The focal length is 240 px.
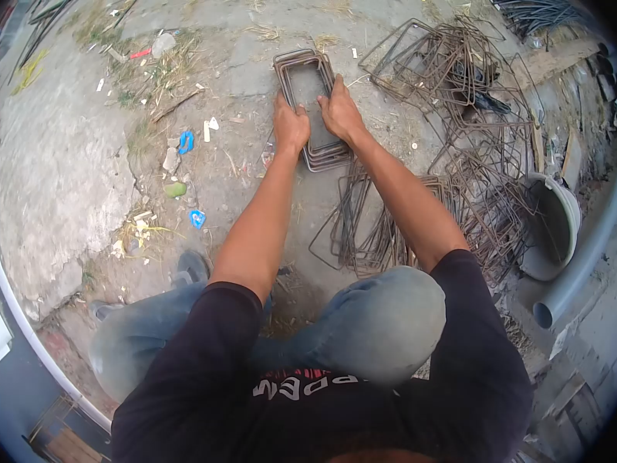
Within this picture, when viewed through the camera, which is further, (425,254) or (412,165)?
(412,165)

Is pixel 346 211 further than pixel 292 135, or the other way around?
pixel 346 211

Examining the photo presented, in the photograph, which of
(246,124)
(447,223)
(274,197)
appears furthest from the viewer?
(246,124)

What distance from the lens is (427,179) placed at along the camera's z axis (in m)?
0.549

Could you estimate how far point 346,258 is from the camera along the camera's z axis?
22.78 inches

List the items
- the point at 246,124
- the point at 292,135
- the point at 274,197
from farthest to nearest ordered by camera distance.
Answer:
the point at 246,124 > the point at 292,135 > the point at 274,197

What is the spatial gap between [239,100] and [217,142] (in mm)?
121

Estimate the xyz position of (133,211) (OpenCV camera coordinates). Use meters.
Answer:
(-0.513, -0.057, 0.560)

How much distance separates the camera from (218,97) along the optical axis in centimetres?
49.6

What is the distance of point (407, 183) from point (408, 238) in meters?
0.081

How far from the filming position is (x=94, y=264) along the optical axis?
22.51 inches

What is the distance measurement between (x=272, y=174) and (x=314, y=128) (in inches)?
8.61

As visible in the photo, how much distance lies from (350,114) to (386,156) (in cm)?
11.1

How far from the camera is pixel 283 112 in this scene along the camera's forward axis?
41.3 centimetres

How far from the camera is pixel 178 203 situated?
57.9 cm

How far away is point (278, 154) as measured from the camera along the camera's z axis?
39.8 centimetres

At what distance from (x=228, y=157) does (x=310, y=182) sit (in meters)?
0.214

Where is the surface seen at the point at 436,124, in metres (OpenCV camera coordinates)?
(0.332, -0.271, 0.504)

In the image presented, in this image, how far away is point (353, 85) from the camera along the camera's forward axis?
49.1 cm

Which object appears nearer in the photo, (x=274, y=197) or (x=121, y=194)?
(x=274, y=197)

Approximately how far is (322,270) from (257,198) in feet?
1.061

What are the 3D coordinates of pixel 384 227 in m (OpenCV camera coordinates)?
(0.194, -0.010, 0.581)

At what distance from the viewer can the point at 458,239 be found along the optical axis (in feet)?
0.902
